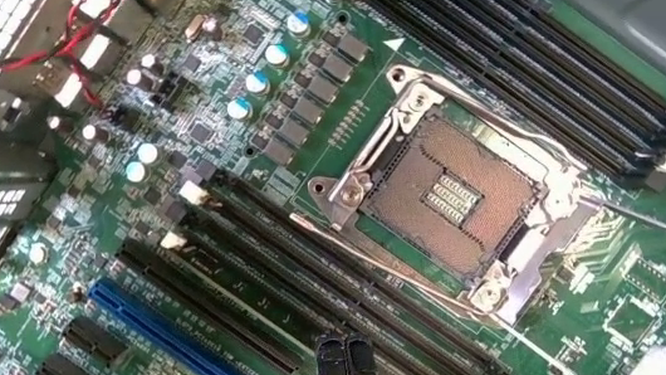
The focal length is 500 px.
| required jaw opening for the empty processor socket seen at (449,199) | 58 mm |
| the empty processor socket seen at (449,199) range from camera | 205 mm |
